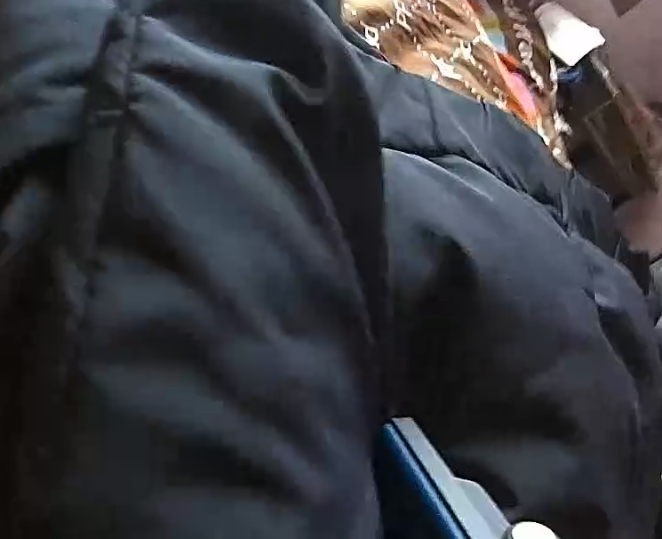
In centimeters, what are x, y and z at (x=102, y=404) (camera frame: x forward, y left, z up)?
(7.1, 3.2, -2.0)

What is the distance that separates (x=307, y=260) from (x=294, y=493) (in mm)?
40

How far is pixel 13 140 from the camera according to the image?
3.35 inches

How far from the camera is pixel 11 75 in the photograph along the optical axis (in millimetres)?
91

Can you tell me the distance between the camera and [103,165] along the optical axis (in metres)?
0.08

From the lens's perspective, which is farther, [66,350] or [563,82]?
[563,82]

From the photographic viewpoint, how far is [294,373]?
89 millimetres

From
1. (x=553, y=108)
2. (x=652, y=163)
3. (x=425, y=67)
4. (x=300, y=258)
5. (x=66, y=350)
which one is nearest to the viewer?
(x=66, y=350)

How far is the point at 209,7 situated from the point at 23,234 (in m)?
0.06

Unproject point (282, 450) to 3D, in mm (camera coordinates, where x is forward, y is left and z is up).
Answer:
(84, 7, -29)

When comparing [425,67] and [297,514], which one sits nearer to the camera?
[297,514]

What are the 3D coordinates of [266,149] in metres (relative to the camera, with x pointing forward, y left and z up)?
(0.098, 0.011, 0.022)

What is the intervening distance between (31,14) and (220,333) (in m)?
0.08

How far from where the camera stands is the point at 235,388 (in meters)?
0.08

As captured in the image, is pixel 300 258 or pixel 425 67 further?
pixel 425 67

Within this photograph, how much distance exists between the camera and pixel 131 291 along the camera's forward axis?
7.8 centimetres

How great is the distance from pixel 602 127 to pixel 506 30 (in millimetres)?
627

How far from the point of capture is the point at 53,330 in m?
0.07

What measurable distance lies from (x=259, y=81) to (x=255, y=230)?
0.03m

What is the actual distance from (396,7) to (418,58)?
5.7cm

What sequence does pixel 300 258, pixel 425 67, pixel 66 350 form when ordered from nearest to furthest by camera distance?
pixel 66 350 → pixel 300 258 → pixel 425 67

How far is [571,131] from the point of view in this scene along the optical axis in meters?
1.59

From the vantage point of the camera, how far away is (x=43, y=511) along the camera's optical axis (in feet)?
0.21
